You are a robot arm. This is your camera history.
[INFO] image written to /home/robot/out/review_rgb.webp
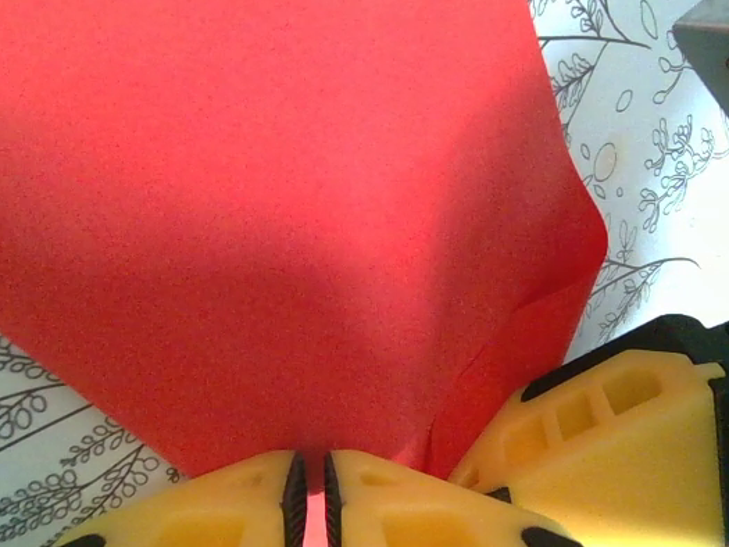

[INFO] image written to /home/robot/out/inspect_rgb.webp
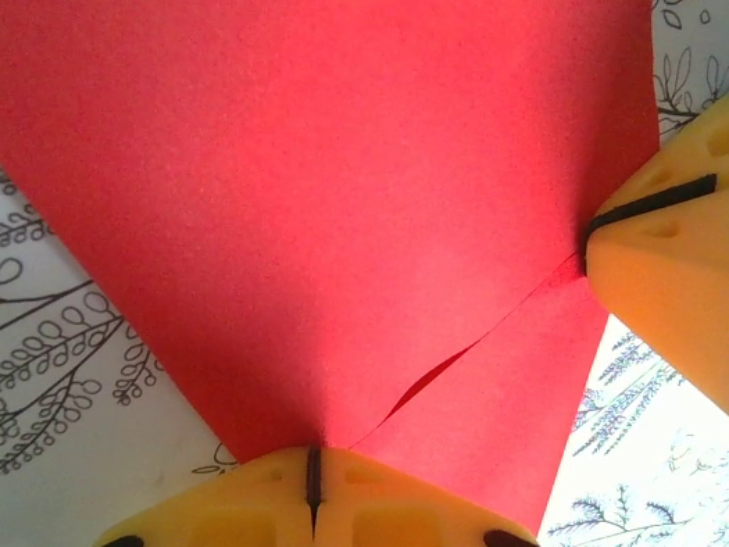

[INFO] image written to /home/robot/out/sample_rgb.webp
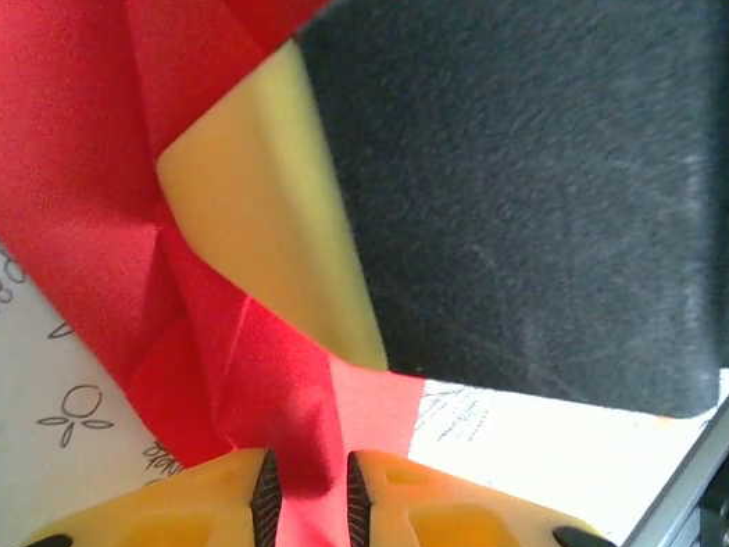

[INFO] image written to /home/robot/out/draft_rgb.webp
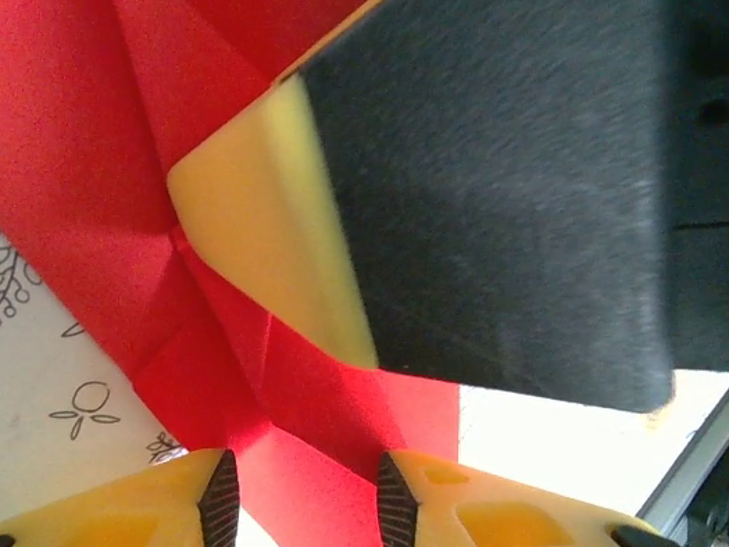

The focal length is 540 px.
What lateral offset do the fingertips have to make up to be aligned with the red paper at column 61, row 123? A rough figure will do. left 0.04 meters
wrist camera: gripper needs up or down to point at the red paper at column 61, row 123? up
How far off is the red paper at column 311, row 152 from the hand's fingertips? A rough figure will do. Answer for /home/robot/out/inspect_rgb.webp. roughly 0.06 meters
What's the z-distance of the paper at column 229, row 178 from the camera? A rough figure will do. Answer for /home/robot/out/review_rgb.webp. roughly 0.07 meters
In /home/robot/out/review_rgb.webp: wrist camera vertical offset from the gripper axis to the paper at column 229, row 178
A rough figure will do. up 0.05 meters
